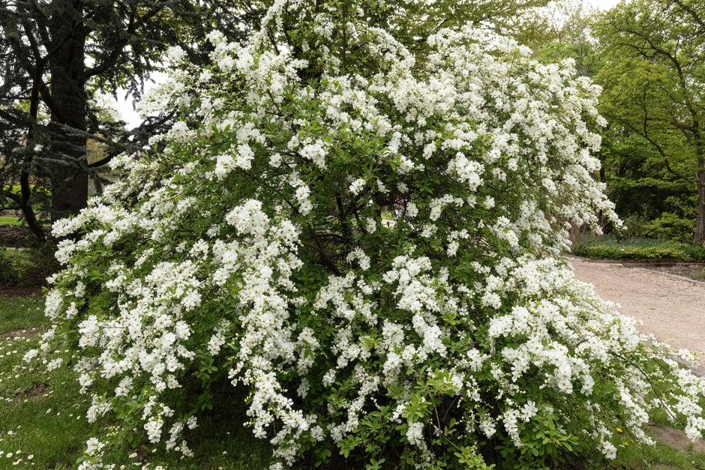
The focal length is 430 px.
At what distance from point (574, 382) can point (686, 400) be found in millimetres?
667

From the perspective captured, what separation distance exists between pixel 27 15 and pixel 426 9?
721 centimetres

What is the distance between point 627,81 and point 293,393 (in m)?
16.6

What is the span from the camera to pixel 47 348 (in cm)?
368

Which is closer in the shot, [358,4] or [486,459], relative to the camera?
[486,459]

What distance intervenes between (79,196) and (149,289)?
6740 mm

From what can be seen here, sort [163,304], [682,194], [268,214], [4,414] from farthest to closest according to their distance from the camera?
[682,194] → [4,414] → [268,214] → [163,304]

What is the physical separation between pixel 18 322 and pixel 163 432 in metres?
4.26

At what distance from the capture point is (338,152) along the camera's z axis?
3.14 meters

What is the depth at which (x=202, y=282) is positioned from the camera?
3.10m

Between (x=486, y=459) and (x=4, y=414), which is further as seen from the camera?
(x=4, y=414)

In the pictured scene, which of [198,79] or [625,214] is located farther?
[625,214]

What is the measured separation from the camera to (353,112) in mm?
3827

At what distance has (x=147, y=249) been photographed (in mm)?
3614

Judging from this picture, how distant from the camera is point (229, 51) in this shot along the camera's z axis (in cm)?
413

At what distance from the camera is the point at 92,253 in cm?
355

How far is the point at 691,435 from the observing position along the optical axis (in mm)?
2658

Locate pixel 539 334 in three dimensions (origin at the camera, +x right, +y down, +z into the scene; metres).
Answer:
(1.24, 0.66, 2.83)

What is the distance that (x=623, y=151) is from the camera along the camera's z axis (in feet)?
62.9

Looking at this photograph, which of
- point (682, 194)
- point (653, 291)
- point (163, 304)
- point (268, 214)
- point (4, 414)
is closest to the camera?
point (163, 304)

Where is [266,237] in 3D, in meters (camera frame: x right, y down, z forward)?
(-0.64, 0.02, 3.25)

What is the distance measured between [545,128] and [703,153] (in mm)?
15887

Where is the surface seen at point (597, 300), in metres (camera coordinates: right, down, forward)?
(2.05, 0.55, 3.56)
